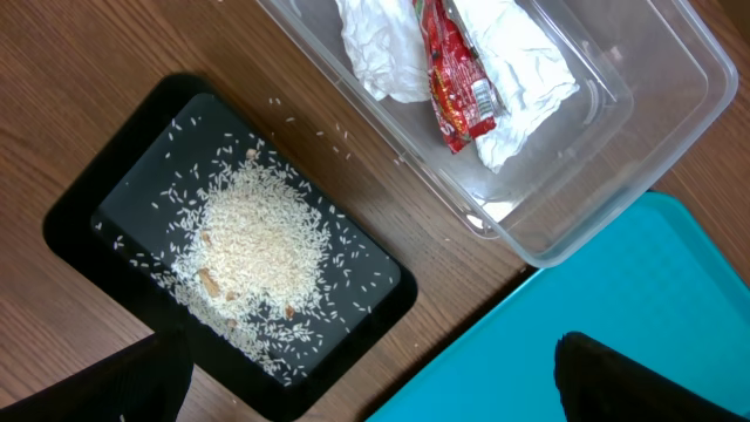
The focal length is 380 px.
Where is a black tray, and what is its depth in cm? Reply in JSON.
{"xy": [183, 121], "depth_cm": 33.0}
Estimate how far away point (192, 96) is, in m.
0.328
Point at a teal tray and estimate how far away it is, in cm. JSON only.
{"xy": [649, 292], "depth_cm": 38.3}
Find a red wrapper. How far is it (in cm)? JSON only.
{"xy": [464, 103], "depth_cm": 31.8}
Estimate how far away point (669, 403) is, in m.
0.061
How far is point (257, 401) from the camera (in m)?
0.355
